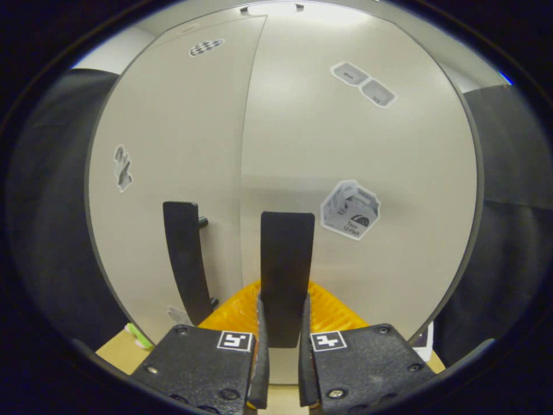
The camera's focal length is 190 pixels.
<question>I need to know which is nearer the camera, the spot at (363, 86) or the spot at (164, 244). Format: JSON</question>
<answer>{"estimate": "spot at (363, 86)"}</answer>
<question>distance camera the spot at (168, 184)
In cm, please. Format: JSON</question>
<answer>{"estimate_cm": 15.0}</answer>
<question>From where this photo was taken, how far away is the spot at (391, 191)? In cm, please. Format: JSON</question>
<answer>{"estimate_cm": 13.4}</answer>
